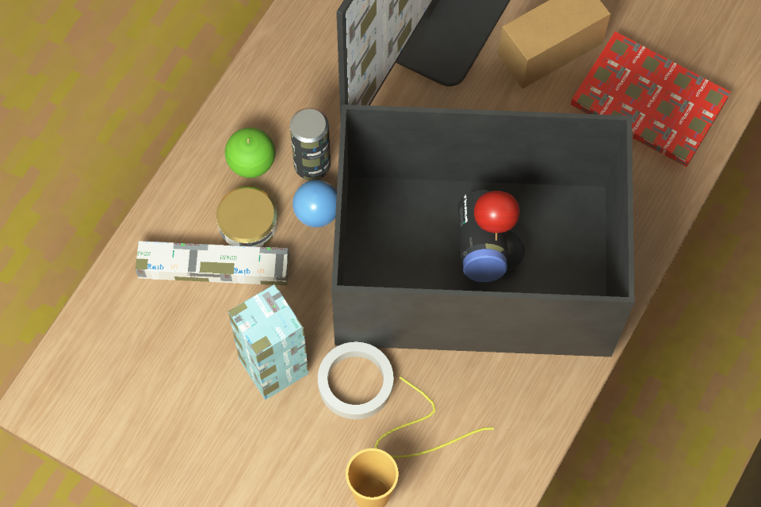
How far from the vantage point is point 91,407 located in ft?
7.633

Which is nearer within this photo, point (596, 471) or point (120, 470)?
point (120, 470)

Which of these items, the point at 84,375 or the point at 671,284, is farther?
the point at 671,284

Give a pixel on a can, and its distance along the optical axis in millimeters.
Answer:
(310, 143), 2333 millimeters

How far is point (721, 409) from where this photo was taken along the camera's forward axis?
3.191 m

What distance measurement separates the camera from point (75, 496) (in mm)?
3124

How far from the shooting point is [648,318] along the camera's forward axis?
3.256 m

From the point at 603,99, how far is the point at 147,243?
0.685m

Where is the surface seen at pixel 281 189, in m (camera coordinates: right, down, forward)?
(-0.140, -0.091, 2.446)

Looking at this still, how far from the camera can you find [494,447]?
230.9cm

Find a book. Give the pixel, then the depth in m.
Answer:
(652, 97), 2.483 m

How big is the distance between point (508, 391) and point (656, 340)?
38.04 inches

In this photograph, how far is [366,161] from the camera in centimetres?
239.8

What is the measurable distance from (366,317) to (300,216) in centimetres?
21.4

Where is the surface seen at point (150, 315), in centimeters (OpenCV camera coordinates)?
(-31.8, 8.6, 237.5)

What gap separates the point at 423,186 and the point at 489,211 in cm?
21.3

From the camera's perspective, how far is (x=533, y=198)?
244.0cm

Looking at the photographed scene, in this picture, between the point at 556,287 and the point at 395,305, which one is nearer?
the point at 395,305

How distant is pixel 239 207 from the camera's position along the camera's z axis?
2.397 metres
